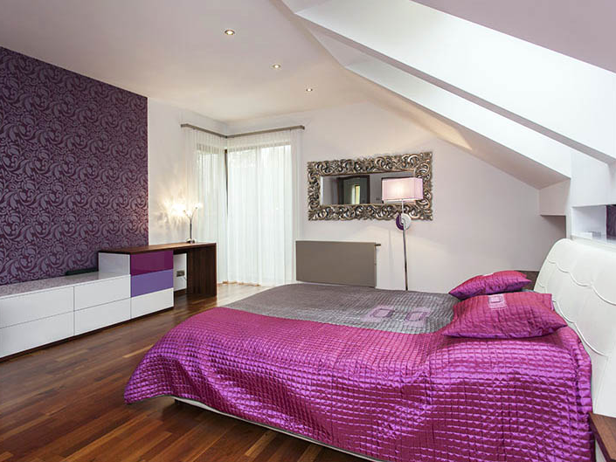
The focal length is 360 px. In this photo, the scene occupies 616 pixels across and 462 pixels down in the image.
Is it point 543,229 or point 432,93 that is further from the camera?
point 543,229

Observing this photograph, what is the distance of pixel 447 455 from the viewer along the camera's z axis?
1414mm

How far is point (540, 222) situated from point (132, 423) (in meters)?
4.50

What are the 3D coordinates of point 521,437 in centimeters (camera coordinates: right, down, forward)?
(78, 76, 136)

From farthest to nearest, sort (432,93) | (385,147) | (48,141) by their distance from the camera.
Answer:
(385,147), (48,141), (432,93)

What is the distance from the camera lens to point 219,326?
205cm

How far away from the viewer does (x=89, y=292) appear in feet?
11.3

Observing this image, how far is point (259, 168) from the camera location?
5788 mm

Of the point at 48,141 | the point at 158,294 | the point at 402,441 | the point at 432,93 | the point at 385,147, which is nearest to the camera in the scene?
the point at 402,441

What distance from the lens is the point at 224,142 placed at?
5.98 m

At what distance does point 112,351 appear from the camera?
3.00 m

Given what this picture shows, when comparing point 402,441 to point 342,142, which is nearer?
point 402,441

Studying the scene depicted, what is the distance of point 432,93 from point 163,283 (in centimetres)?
354

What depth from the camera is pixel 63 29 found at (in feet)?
9.48

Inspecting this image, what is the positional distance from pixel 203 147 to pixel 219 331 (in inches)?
166

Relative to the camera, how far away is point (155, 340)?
329 centimetres

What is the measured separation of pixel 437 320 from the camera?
2132 millimetres

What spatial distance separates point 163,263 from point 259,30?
9.22ft

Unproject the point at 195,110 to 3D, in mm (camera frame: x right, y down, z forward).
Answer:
(-1703, -1815, 5297)

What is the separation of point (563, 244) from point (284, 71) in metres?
3.03

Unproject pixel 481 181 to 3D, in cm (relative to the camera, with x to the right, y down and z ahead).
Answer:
(213, -61, 451)

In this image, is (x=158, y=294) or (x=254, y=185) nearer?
(x=158, y=294)

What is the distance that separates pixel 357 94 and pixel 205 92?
77.7 inches
